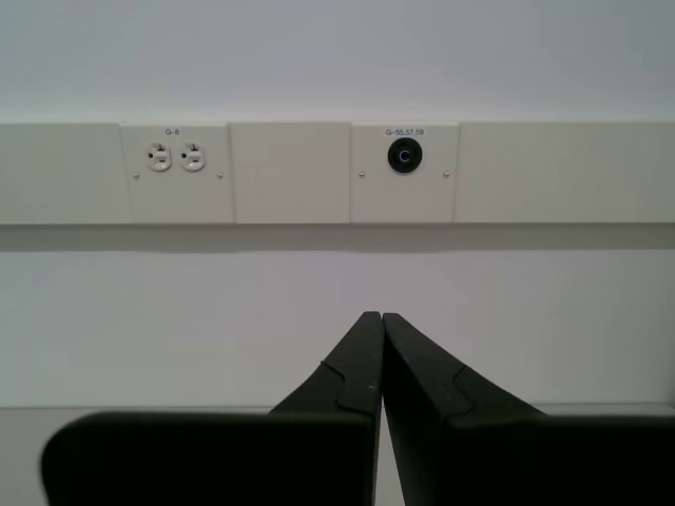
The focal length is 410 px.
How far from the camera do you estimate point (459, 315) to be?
0.555m

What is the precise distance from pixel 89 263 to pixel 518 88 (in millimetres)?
565

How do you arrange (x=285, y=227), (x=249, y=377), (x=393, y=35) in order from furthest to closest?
(x=249, y=377) → (x=285, y=227) → (x=393, y=35)

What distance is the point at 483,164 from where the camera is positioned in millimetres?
457

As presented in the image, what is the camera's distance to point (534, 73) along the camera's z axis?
447mm

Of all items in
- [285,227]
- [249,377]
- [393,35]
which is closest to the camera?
[393,35]

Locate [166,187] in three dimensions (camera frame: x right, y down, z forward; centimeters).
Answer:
(-20.3, -8.0, 46.2)

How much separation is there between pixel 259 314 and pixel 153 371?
0.184 m

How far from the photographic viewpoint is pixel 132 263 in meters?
0.529

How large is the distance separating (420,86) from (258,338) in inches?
14.88

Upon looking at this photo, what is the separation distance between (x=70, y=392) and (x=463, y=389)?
0.693m

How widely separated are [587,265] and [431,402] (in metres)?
0.558

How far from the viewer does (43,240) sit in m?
0.513

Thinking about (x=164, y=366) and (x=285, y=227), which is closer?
(x=285, y=227)

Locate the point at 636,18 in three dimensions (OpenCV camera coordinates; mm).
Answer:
(310, -256, 433)

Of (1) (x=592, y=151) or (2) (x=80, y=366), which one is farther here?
(2) (x=80, y=366)

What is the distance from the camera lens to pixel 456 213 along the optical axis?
18.81 inches

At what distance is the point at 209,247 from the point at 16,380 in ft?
1.166

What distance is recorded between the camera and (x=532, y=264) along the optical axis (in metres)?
0.530

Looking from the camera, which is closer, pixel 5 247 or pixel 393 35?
pixel 393 35

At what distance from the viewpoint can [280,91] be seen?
1.477 feet

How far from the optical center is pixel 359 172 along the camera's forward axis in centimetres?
45.8

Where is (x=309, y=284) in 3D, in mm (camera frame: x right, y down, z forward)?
(-47, 35, 541)
